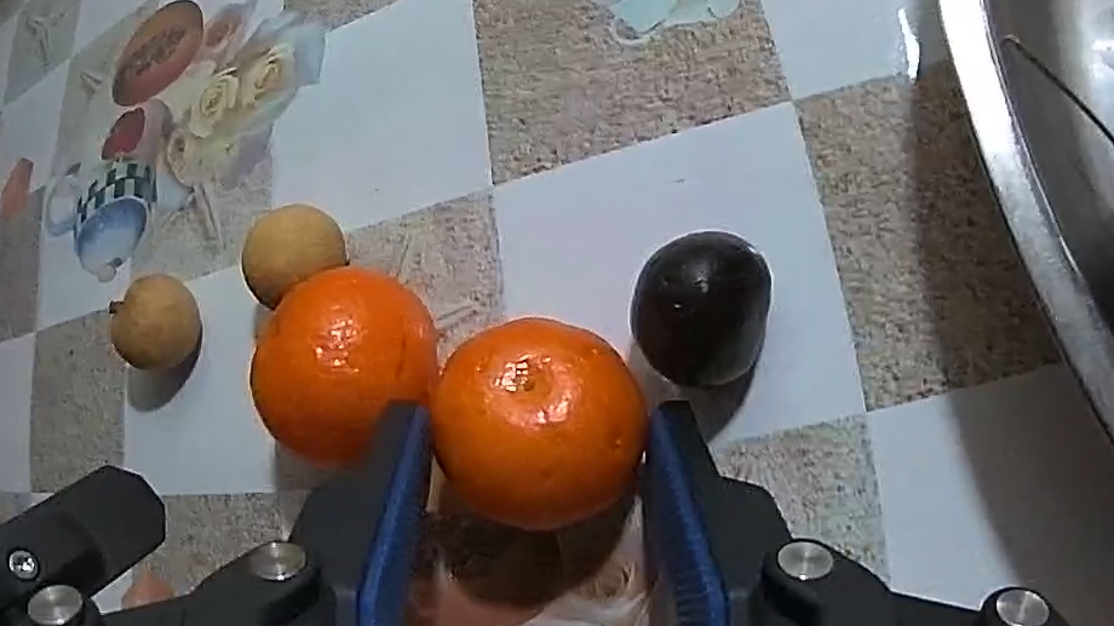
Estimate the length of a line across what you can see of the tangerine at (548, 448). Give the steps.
True size: about 3.5 cm
Opposite edges: (501, 325), (576, 521)
Size in the image = sqrt((576 - 501)^2 + (521 - 325)^2) = 210 px
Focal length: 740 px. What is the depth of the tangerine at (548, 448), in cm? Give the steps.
Depth = focal length * true size / size in the image = 740 * 3.5 / 210 = 12.3 cm
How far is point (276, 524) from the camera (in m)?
0.164
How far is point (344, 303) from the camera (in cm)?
13.5
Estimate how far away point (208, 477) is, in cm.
17.8
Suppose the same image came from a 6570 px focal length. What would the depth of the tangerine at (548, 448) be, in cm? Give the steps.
Depth = focal length * true size / size in the image = 6570 * 3.5 / 210 = 109.5 cm
